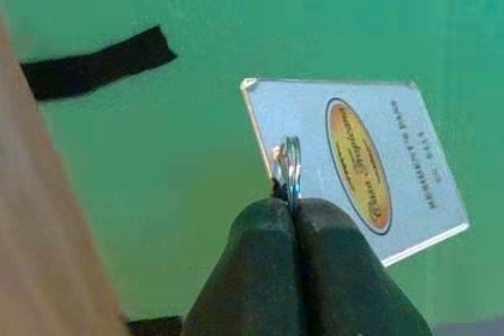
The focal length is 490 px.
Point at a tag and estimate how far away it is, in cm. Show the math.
Location: (373, 160)
Endpoints: (324, 81), (393, 262)
Span in the image = sqrt((393 - 324)^2 + (262 - 81)^2) = 194 px
Physical span: about 5.5 cm
Depth = focal length * physical span / span in the image = 490 * 5.5 / 194 = 13.9 cm
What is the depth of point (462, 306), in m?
0.281
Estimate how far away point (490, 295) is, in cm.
27.7
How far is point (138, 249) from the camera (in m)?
0.249
